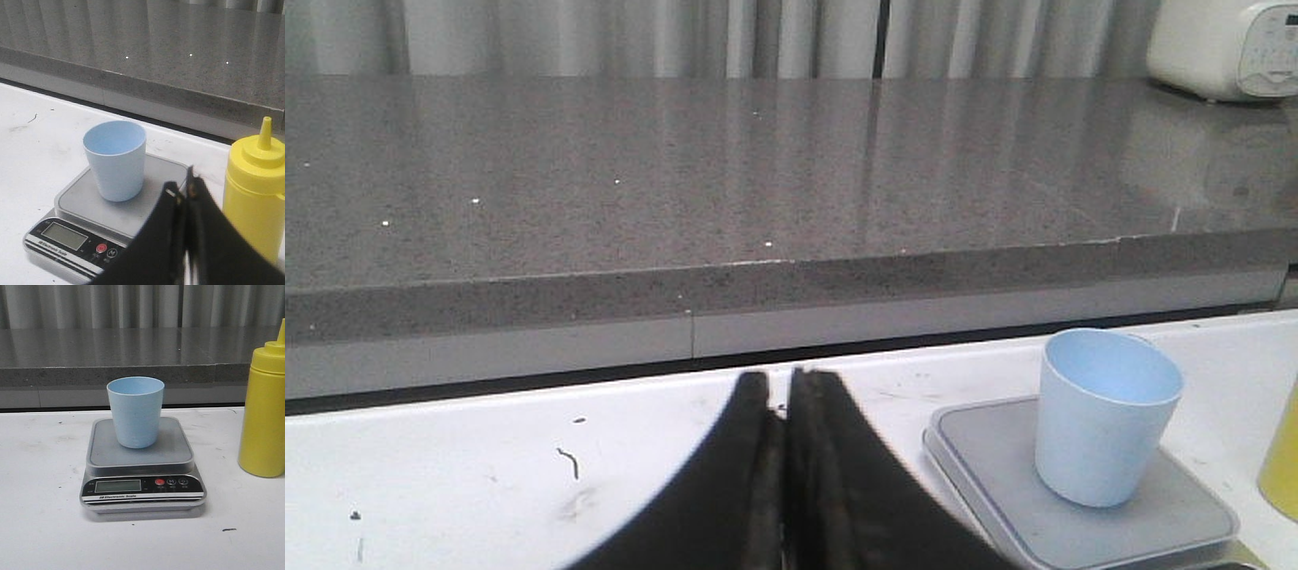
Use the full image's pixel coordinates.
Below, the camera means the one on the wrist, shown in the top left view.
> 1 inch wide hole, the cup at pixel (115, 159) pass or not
No.
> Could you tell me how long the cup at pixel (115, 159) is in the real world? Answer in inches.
4.0
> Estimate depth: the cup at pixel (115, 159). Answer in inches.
14.6
